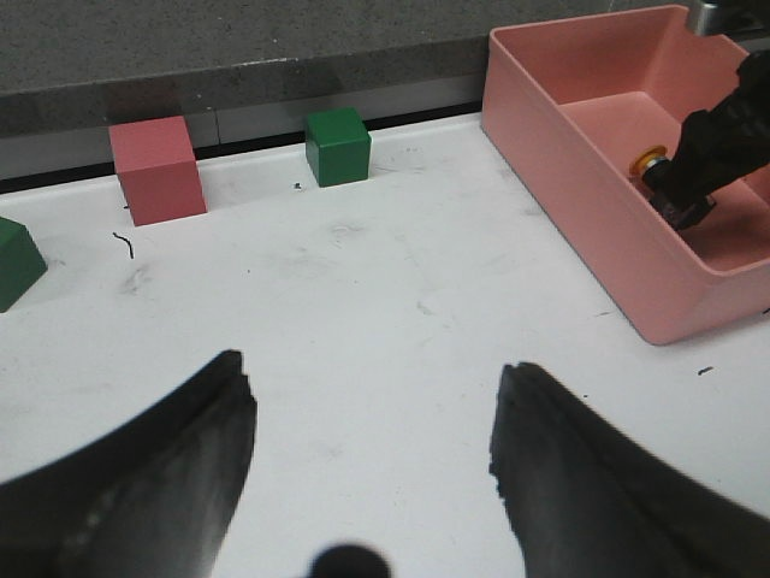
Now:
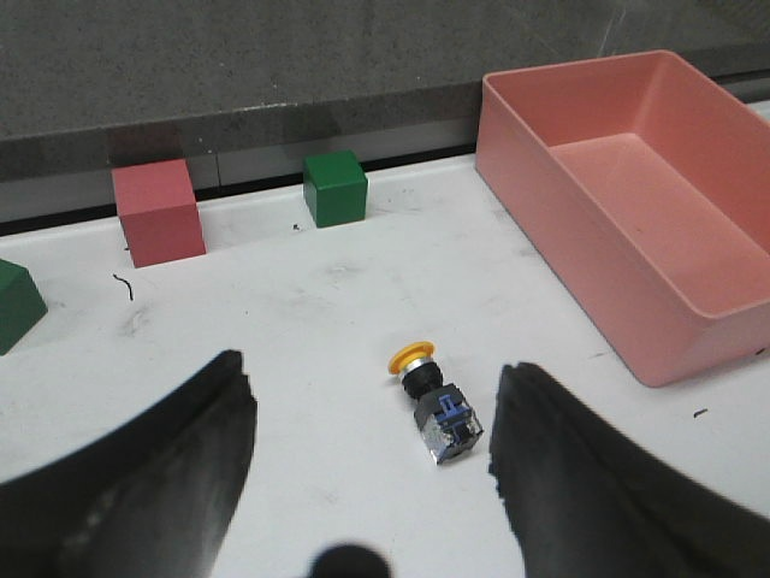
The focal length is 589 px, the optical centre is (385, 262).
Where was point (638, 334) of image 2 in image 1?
[644, 292]
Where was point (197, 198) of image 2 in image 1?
[197, 156]
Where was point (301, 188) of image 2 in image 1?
[302, 146]
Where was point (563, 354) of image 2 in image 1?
[568, 313]
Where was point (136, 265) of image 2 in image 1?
[136, 223]
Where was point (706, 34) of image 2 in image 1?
out of view
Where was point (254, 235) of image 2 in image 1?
[255, 194]
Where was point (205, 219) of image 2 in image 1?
[205, 178]
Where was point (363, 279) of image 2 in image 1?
[366, 239]
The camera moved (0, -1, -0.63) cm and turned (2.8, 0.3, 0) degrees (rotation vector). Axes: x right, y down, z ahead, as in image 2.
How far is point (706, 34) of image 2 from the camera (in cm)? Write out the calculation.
In image 1: out of view, so can't triangulate
Estimated depth: about 70.0 cm
